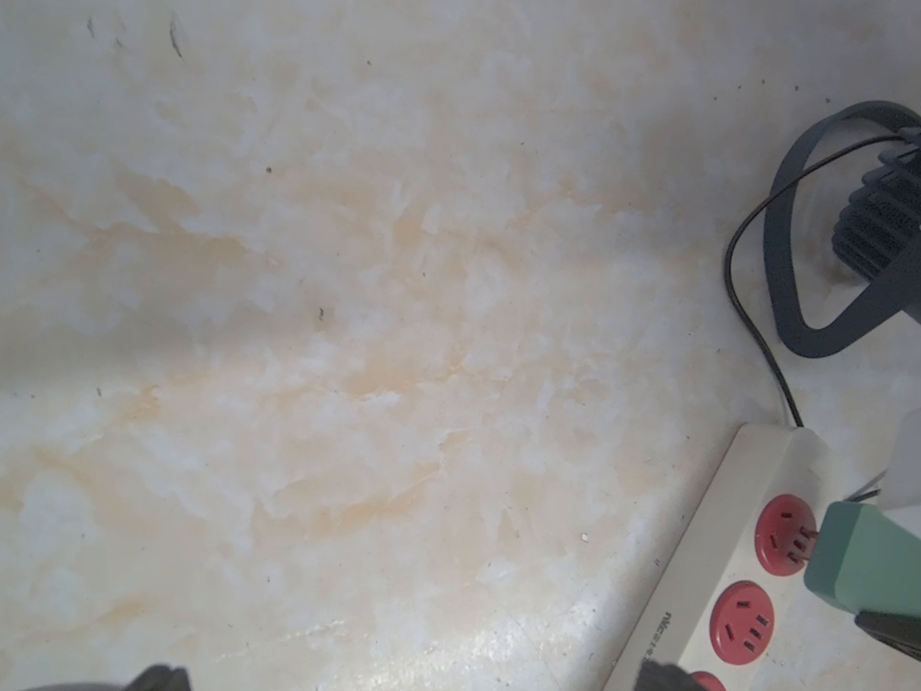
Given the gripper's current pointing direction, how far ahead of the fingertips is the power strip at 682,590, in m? The power strip at 682,590: 0.106 meters.
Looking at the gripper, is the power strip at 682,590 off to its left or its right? Right, that's it.
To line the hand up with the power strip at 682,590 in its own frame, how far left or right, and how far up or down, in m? Move 0.139 meters to the right and 0.093 meters down.
